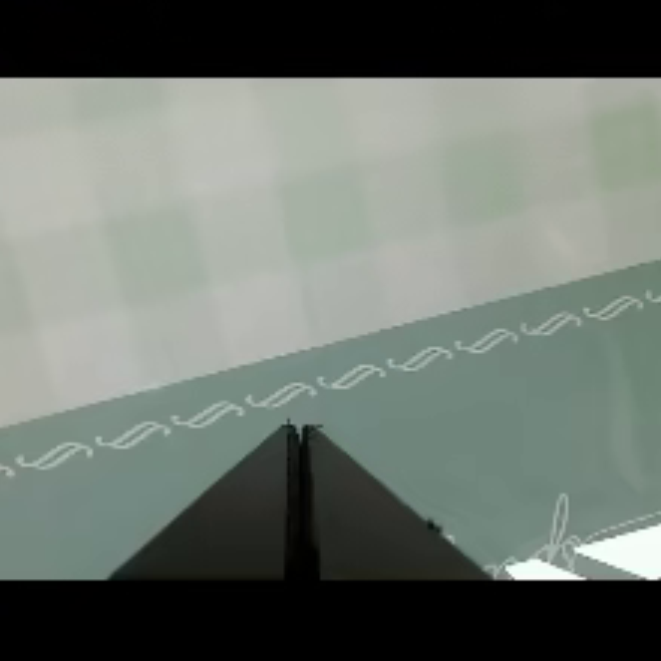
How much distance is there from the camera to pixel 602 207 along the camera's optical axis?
36.1 cm

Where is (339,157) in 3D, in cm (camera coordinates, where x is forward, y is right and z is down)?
(33.1, 0.4, -8.0)

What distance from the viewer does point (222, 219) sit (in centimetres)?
32.1

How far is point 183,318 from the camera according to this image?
321mm

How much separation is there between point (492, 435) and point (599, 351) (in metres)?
0.070

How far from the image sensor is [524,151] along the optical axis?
35.0cm

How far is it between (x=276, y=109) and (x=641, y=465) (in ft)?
0.848

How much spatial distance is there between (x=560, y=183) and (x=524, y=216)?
0.024m

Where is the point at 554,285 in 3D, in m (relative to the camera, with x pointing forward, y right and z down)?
(0.360, 0.111, -0.022)

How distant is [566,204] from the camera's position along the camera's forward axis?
1.172 ft

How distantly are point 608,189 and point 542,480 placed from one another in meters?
0.149

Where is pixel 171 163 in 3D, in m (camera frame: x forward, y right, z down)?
(0.315, -0.070, -0.074)

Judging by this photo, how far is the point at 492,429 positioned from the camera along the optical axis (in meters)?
0.359

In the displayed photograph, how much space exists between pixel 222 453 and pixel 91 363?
72 mm

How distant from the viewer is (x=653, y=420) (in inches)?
14.90

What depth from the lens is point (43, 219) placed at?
0.999ft

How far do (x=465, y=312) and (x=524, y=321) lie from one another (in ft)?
0.105

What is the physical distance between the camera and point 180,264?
0.319 m
